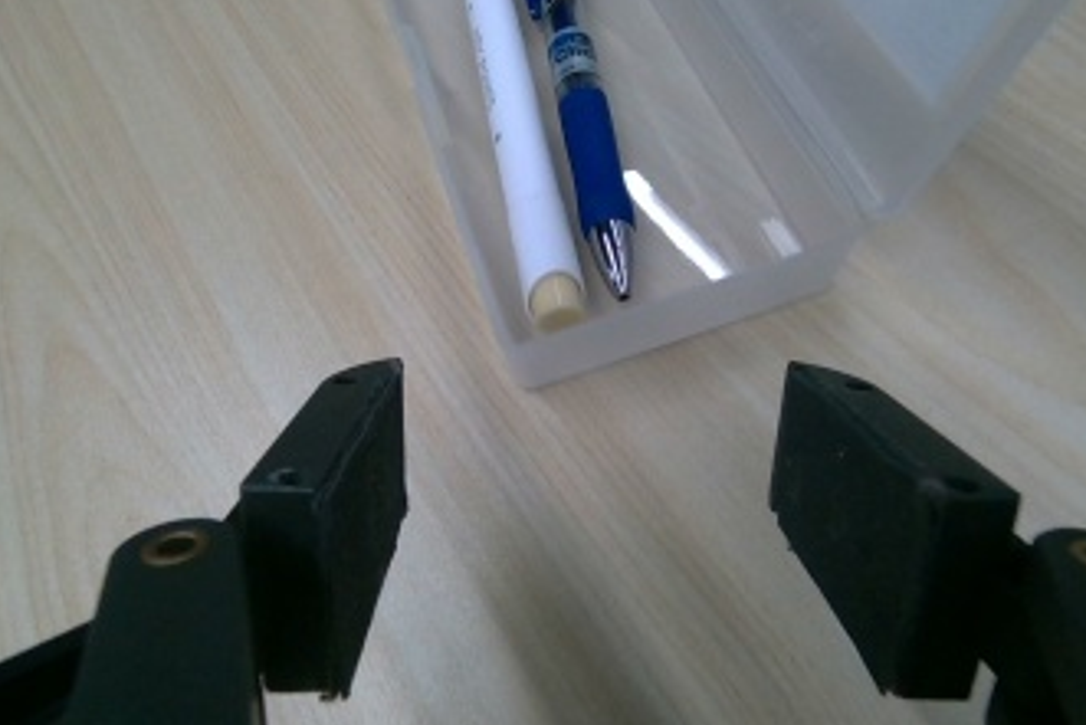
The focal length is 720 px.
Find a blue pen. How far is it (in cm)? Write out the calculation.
Pixel: (595, 126)
Edge pixels: (562, 133), (613, 121)
Size in the image = √((613 − 562)² + (133 − 121)²) = 52 px
Physical size ≈ 1.2 cm
Depth = focal length × physical size / size in the image = 720 × 1.2 / 52 = 16.6 cm
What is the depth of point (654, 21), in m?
0.190
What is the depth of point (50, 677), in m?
0.061
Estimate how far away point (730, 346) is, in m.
0.146
